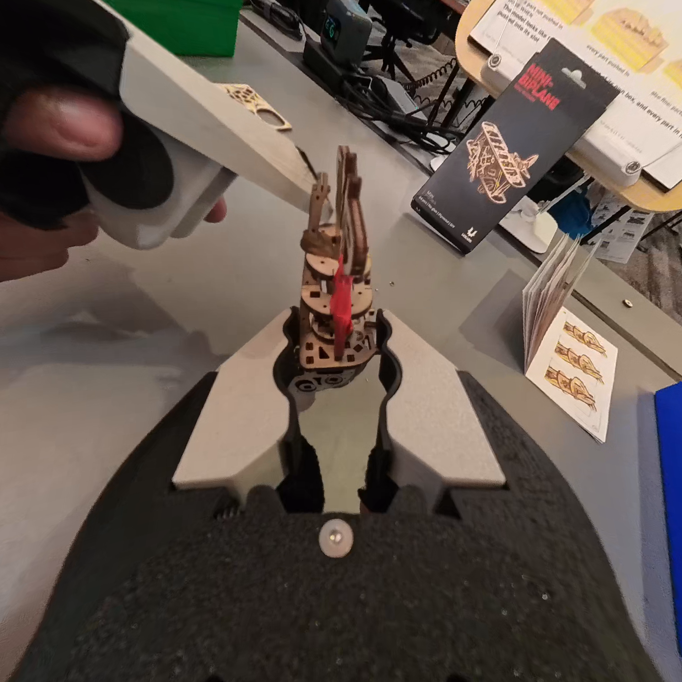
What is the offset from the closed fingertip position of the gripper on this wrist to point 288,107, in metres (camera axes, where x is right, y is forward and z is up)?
(-0.069, 0.233, 0.299)

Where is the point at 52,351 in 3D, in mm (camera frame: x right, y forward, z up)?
(-156, 154, -5)

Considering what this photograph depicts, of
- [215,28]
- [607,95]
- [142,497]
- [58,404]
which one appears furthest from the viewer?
[215,28]

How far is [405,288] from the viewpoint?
284 millimetres

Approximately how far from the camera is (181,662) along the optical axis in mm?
38

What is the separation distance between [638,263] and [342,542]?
3.790 m

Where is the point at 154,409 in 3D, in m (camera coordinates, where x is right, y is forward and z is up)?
(-0.103, 0.158, -0.037)

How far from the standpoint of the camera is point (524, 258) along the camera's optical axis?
1.341 feet

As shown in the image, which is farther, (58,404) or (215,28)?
(215,28)

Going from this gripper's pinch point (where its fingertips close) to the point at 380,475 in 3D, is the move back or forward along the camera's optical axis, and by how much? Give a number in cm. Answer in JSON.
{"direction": "forward", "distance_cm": 2.9}

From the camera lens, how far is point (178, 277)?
20.3 cm

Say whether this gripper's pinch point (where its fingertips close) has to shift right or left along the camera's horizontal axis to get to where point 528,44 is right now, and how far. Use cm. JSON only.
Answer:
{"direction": "right", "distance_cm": 21.2}

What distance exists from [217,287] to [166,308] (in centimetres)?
3.7

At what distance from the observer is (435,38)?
7.671 feet

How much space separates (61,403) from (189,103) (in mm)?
155

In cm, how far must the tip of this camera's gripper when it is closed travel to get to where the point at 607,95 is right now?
39.8

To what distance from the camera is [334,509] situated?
6.46 inches

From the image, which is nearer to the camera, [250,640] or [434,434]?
[250,640]

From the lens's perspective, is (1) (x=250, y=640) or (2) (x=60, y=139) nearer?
(1) (x=250, y=640)

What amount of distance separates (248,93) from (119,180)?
0.379m

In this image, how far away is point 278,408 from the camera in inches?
3.14

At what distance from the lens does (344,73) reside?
17.56 inches

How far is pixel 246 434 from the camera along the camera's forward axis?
0.239 ft

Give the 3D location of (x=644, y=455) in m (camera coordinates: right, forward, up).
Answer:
(0.300, 0.282, -0.113)

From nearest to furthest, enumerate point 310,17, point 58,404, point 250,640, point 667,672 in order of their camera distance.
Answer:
1. point 250,640
2. point 58,404
3. point 667,672
4. point 310,17

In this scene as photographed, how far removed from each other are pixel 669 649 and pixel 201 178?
38.3 centimetres

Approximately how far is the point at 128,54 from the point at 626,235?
2.485 metres
